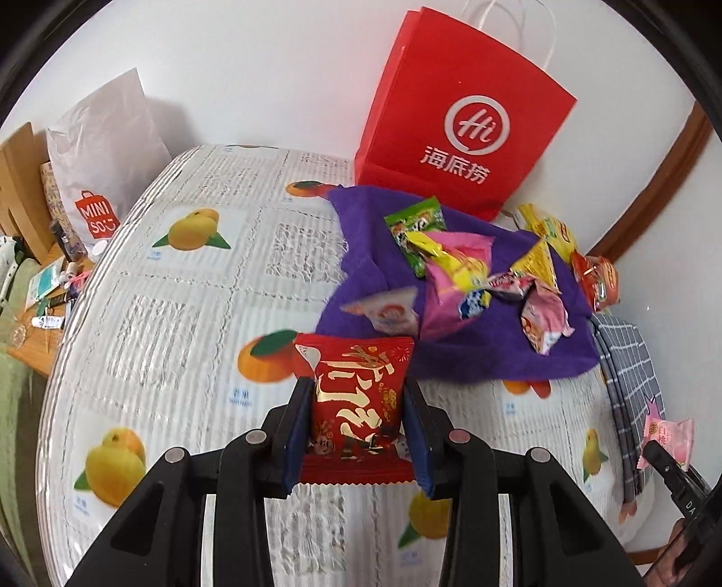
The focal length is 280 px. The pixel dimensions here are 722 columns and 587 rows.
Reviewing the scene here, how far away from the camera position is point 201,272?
0.23m

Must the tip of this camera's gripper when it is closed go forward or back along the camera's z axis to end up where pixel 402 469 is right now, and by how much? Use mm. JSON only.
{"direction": "back", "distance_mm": 36}

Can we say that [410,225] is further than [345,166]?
No

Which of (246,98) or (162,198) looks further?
(246,98)

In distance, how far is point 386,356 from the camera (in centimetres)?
11.7

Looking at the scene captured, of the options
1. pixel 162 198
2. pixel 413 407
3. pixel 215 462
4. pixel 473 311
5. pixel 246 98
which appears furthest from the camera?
pixel 246 98

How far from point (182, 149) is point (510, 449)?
24.83 inches

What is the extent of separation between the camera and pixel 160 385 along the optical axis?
0.541 feet

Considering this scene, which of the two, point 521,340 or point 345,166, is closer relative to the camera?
point 521,340

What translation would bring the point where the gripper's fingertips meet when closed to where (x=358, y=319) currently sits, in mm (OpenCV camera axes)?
(3, -31, 60)

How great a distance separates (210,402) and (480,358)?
0.21 meters

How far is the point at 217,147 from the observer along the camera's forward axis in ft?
1.14

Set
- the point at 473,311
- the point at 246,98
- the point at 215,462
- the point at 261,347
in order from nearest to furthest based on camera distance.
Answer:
the point at 215,462, the point at 261,347, the point at 473,311, the point at 246,98

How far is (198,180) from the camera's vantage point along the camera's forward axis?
296 mm

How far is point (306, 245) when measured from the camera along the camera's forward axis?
10.93 inches

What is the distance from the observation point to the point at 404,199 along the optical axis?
0.32 meters

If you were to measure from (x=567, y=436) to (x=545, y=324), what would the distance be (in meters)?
0.14

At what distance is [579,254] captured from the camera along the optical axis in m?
0.40

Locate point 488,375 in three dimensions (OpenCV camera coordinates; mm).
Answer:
(124, 57, 232)

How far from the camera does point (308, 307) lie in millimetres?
236

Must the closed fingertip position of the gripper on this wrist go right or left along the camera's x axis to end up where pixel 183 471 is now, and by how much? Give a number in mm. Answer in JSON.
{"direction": "left", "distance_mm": 49}

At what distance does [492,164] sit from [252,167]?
1.087ft

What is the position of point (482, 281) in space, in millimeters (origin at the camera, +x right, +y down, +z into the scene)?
(111, -27, 223)

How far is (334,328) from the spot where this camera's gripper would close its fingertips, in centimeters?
6.6

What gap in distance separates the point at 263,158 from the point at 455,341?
0.37 meters

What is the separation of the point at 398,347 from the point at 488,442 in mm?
164

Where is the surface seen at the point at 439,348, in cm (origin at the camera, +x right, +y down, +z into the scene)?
(6.4, 2.7, 20.3)
